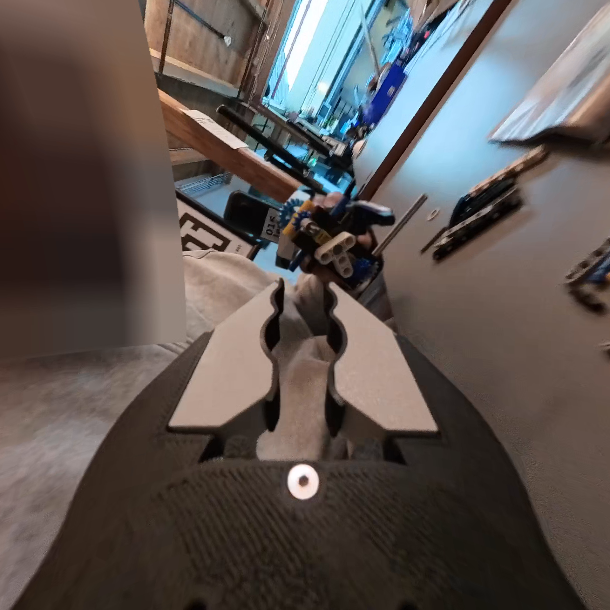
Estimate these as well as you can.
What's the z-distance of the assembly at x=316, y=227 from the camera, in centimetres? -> 14.3 centimetres.
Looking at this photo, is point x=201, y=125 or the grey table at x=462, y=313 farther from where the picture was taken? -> Point x=201, y=125.
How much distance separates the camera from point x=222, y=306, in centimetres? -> 32.2 centimetres.
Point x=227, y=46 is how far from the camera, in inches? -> 160.4 inches.
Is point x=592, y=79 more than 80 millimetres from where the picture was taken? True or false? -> True.
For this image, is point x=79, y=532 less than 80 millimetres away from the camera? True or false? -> True.
